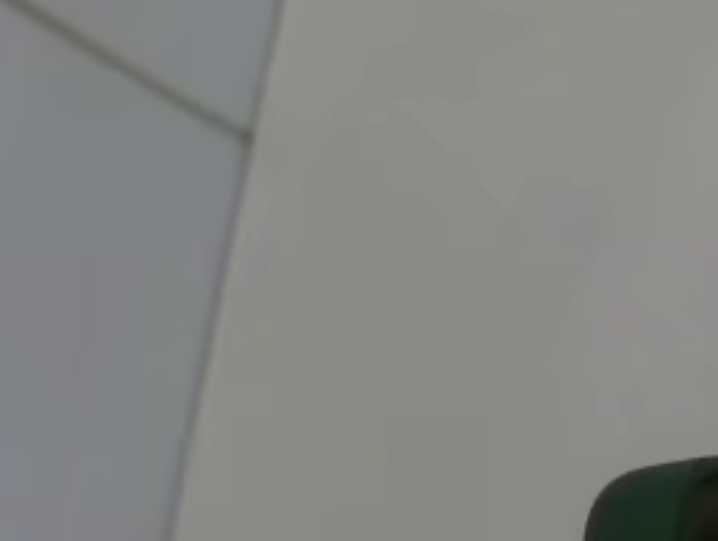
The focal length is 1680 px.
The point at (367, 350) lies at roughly 45.3 cm from the camera.
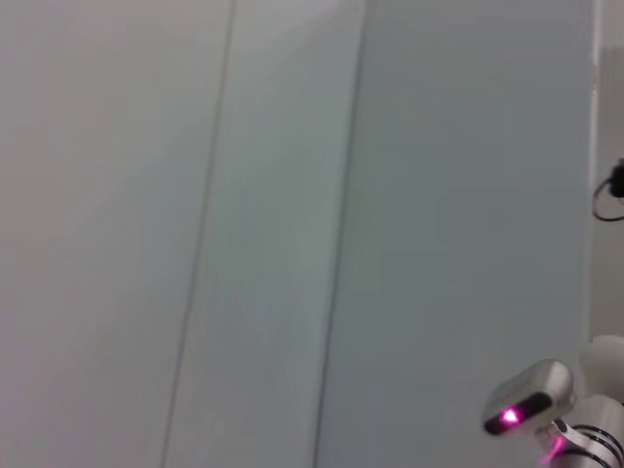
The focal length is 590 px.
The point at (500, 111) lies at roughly 96.3 cm from the camera.
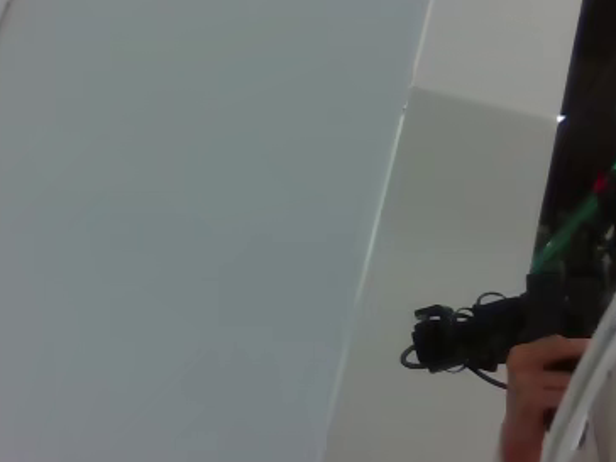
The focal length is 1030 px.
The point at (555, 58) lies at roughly 207.9 cm from the camera.
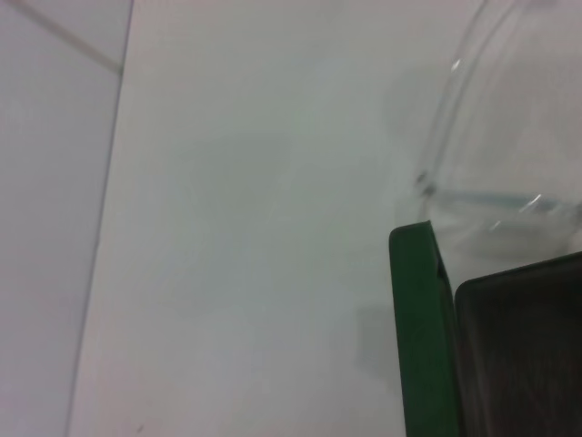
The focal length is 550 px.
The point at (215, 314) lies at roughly 34.5 cm from the camera.
